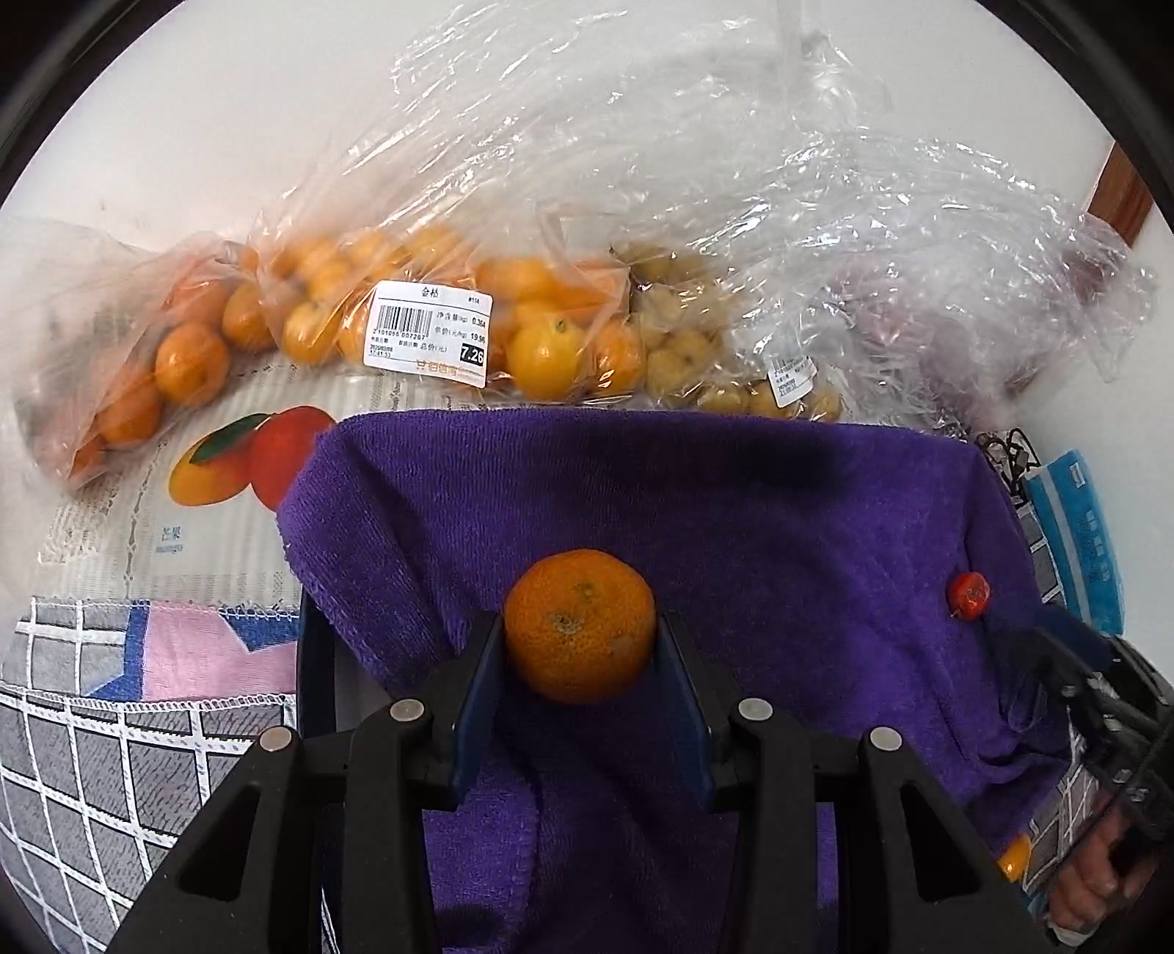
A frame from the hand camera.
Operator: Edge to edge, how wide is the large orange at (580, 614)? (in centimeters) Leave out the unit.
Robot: 3.6
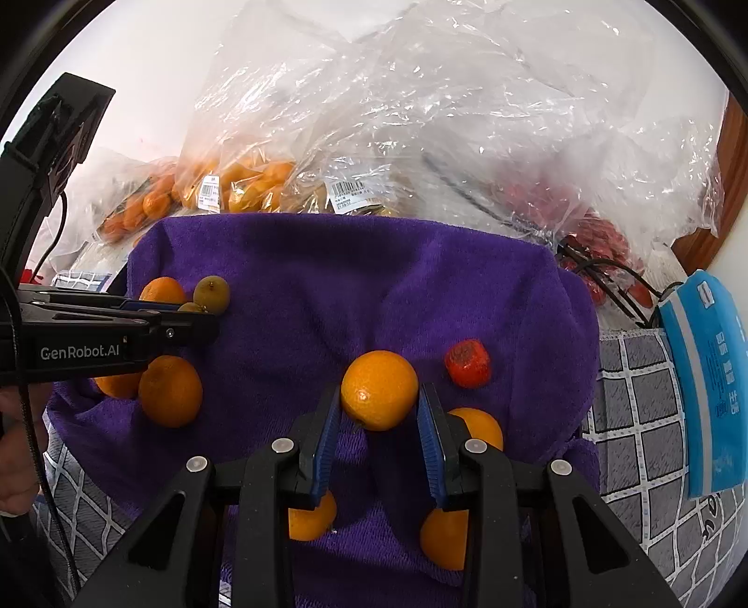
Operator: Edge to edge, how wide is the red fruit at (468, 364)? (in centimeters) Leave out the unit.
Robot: 2.1
